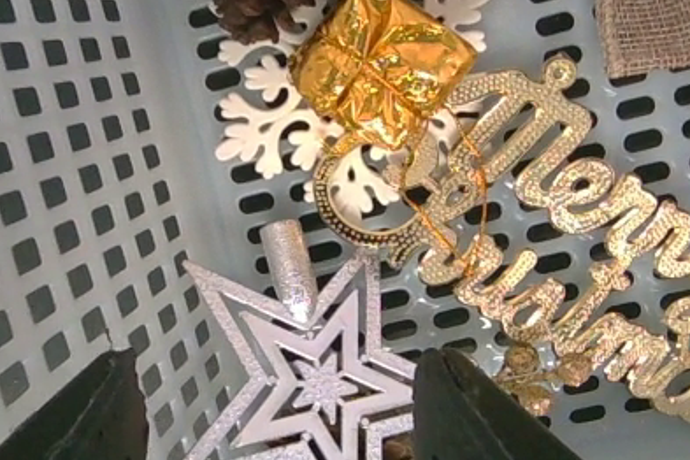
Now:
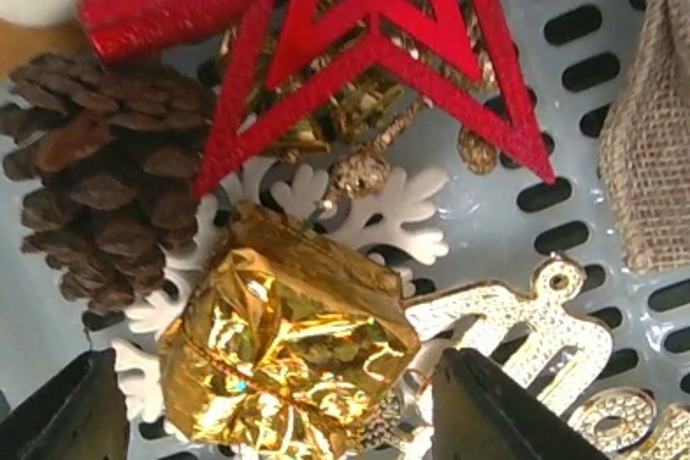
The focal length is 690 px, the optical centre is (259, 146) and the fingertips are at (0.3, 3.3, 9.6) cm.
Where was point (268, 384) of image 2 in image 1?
[372, 71]
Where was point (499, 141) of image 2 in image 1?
out of view
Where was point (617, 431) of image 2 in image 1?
[586, 189]
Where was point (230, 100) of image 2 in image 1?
out of view
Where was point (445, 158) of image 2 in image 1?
out of view
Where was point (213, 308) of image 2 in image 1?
[348, 9]
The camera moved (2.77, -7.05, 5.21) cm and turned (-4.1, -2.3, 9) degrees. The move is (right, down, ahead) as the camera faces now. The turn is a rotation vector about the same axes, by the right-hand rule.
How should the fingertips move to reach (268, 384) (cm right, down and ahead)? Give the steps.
In image 1: (372, 71)
Lens distortion: small
Corrected for the turn = (372, 71) rotated by (4.1, 2.3, -9) degrees = (385, 1)
Disparity in y = 1 - 384 = -383 px
Pixels from centre = 1 - 146 = -145 px
Depth = (focal length × move down - pixels from centre × move ahead) / disparity = (690 × (-7.05) - (-145) × 5.21) / (-383) = (-4864.5 - (-755.45)) / (-383) = -4109.05 / (-383) = 10.7 cm
Right of the camera = (x - centre x) × depth / focal length = (268 - 259) × 10.7 / 690 = 0.1 cm
Down from the camera = (y - centre y) × depth / focal length = (384 - 146) × 10.7 / 690 = 3.7 cm
From the fingertips = (right, down, depth) - fingertips = (0.1, 3.7, 10.7) - (0.3, 3.3, 9.6) = (-0.2, 0.4, 1.1) cm
Between the fingers? maybe
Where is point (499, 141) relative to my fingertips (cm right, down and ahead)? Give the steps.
In image 1: out of view, so can't triangulate
Depth ≈ 11.0 cm
Right of the camera = (x - centre x) × depth / focal length = (499 - 259) × 11.0 / 690 = 3.8 cm
Down from the camera = (y - centre y) × depth / focal length = (141 - 146) × 11.0 / 690 = -0.1 cm
From the fingertips = (right, down, depth) - fingertips = (3.8, -0.1, 11.0) - (0.3, 3.3, 9.6) = (3.5, -3.4, 1.4) cm
Between the fingers? no
